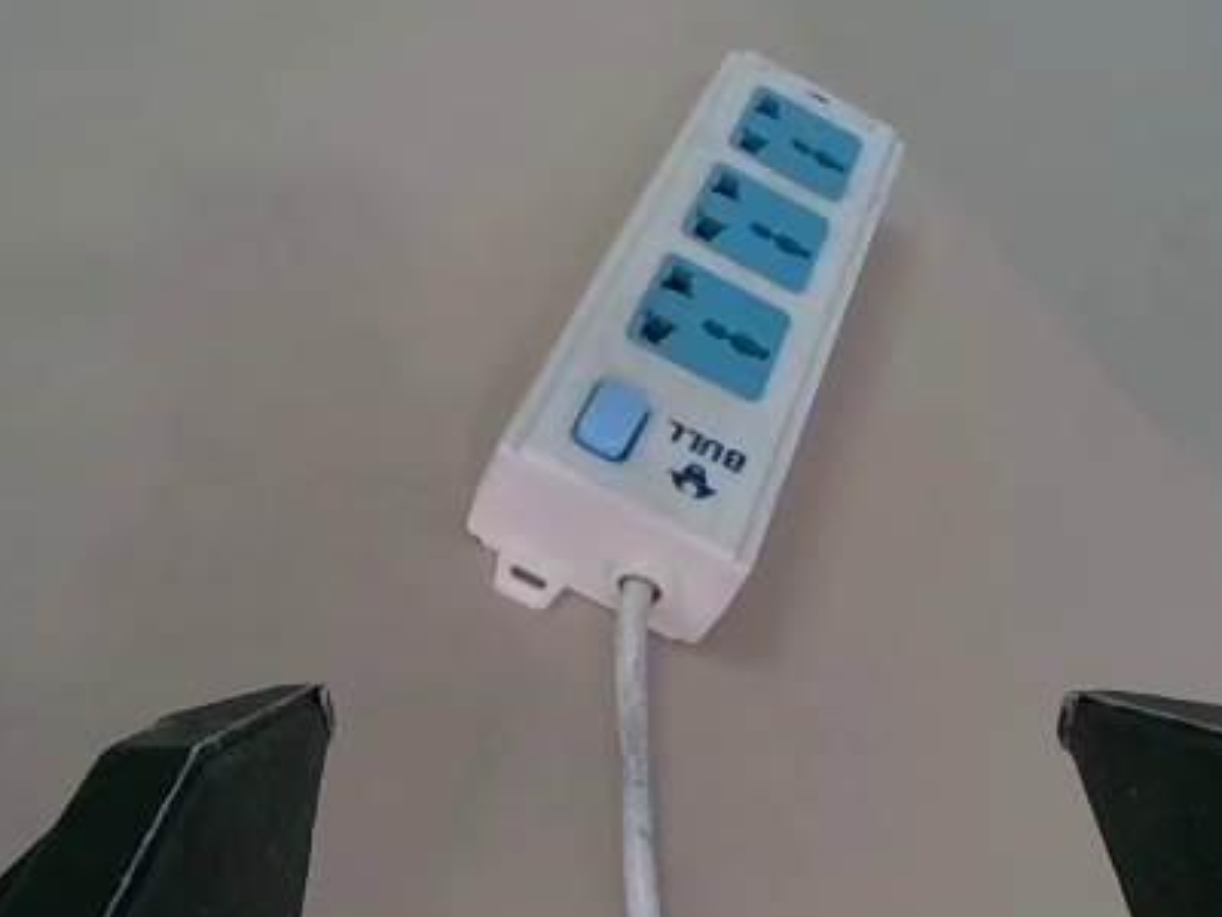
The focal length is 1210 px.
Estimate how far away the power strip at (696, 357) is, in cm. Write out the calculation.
Real span ≈ 5.4 cm
Endpoints: (581, 300), (808, 413)
Span in the image = √((808 − 581)² + (413 − 300)²) = 254 px
Distance = focal length × real span ÷ span in the image = 1210 × 5.4 ÷ 254 = 25.7 cm
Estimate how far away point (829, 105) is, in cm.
31.7
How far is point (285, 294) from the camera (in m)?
0.28
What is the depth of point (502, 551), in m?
0.25
